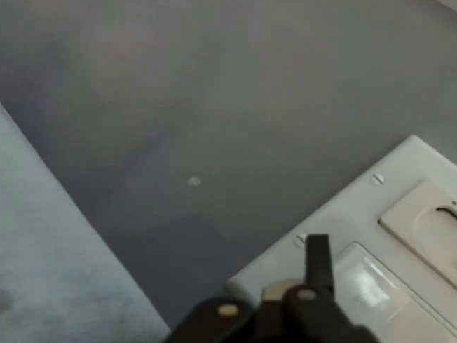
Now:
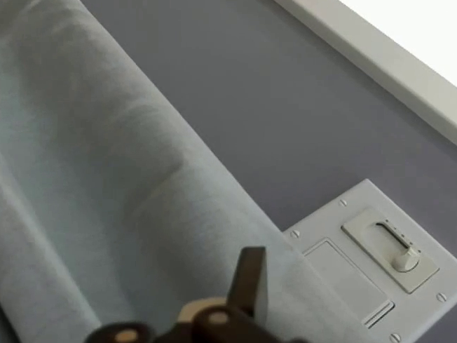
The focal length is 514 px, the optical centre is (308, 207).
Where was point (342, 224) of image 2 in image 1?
[379, 216]
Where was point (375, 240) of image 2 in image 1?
[437, 239]
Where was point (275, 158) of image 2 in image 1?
[265, 117]
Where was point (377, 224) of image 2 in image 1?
[438, 210]
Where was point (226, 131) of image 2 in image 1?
[189, 85]
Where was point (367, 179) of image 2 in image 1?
[414, 136]
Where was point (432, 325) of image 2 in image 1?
out of view
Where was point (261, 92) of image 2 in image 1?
[241, 22]
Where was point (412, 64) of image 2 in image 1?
out of view
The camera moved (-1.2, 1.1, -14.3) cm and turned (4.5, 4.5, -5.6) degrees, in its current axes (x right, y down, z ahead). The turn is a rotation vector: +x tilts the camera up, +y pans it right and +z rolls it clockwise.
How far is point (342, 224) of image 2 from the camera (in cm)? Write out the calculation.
Match in image 1: (379, 216)
Lens distortion: small
Corrected for the turn = (379, 216) rotated by (-4.5, -4.5, 5.6) degrees = (335, 261)
Shift in y = 261 - 224 = 37 px
Pixels from centre = 261 - 207 = 54 px
Depth = (focal length · move down - pixels from centre · move ahead) / shift = (514 · 1.1 - 54 · (-14.3)) / 37 = (565.4 - (-772.2)) / 37 = 1337.6 / 37 = 36.2 cm
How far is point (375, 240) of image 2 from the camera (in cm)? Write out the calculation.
Match in image 1: (437, 239)
Lens distortion: small
Corrected for the turn = (437, 239) rotated by (-4.5, -4.5, 5.6) degrees = (390, 289)
Shift in y = 289 - 240 = 49 px
Pixels from centre = 289 - 207 = 82 px
Depth = (focal length · move down - pixels from centre · move ahead) / shift = (514 · 1.1 - 82 · (-14.3)) / 49 = (565.4 - (-1172.6)) / 49 = 1738 / 49 = 35.5 cm
